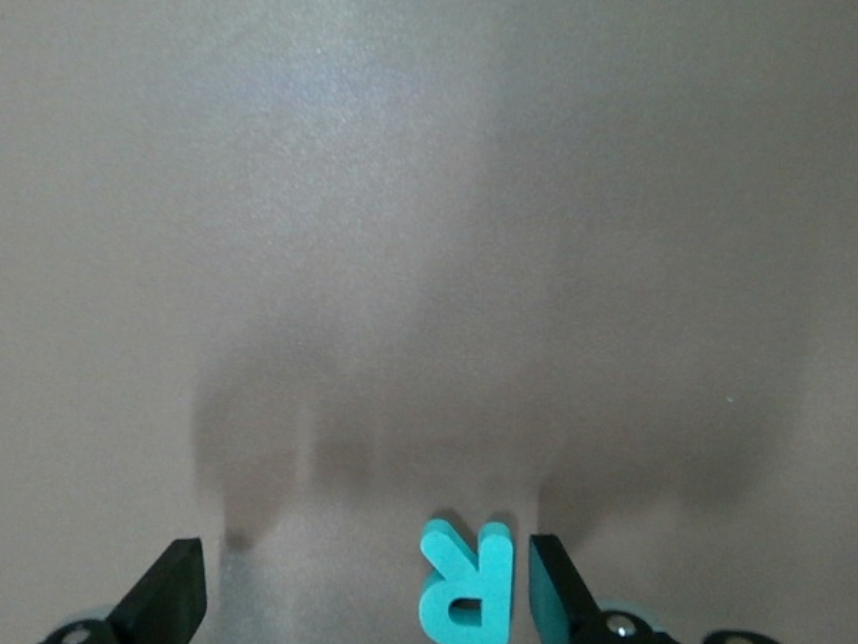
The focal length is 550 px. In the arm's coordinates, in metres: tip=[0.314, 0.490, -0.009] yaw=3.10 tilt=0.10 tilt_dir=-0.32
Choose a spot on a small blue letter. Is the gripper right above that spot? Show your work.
Small blue letter: pixel (466, 576)
Where the gripper would land: (367, 543)
Offset right in the image ≈ 0.029 m
Offset up in the image ≈ -0.004 m
Image right, in the arm's axes = (cos(yaw), sin(yaw)) = (cos(3.10), sin(3.10)) = (-0.999, 0.042)
Image up, in the arm's axes = (-sin(yaw), cos(yaw)) = (-0.042, -0.999)
Move = offset right * image right + offset up * image up = 0.029 * (-0.999, 0.042) + (-0.004) * (-0.042, -0.999) = (-0.029, 0.005) m
Target = tip + move = (0.314, 0.490) + (-0.029, 0.005) = (0.285, 0.495) m
Distance to move = sqrt((-0.029)^2 + 0.005^2) = 0.029 m
Lined up (within 0.02 m)? 0.029 >= 0.02, so no
